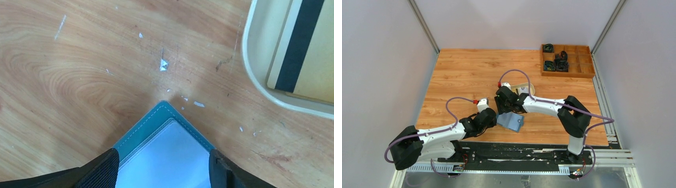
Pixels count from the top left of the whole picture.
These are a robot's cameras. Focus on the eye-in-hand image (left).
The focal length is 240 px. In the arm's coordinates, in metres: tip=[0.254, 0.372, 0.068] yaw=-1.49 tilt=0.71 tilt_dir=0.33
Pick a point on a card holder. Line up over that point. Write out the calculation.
Card holder: pixel (162, 160)
Going straight down, the gripper lands at: (171, 146)
Gap right in the image: about -0.007 m
Gap up in the image: about -0.010 m
Image right, in the arm's axes = (cos(yaw), sin(yaw)) = (cos(-1.49), sin(-1.49)) = (0.081, -0.997)
Image up, in the arm's axes = (-sin(yaw), cos(yaw)) = (0.997, 0.081)
Move = gap right * image right + gap up * image up = -0.007 * (0.081, -0.997) + (-0.010) * (0.997, 0.081) = (-0.011, 0.006) m
Goal = tip + move = (0.254, 0.372) + (-0.011, 0.006) = (0.243, 0.378) m
Length of the move = sqrt((-0.011)^2 + 0.006^2) = 0.013 m
Already lined up (within 0.02 m)? 0.013 < 0.02, so yes
